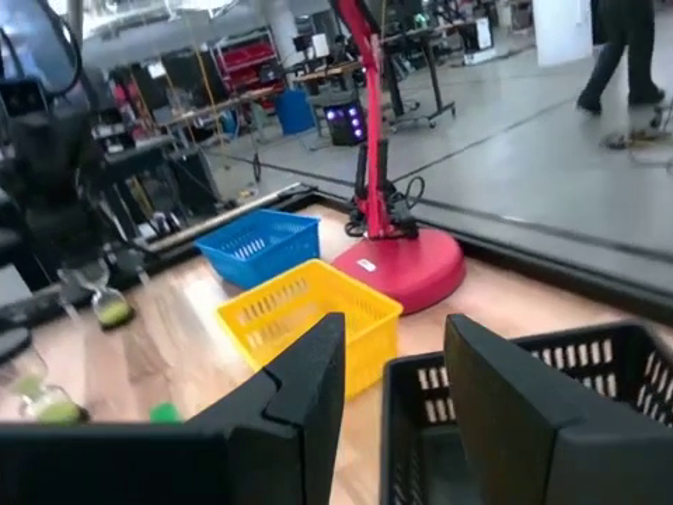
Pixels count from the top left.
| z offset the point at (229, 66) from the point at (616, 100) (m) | 1.23 |
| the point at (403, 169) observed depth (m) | 3.55 |
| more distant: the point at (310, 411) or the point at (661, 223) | point at (661, 223) |
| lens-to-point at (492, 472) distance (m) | 0.08 |
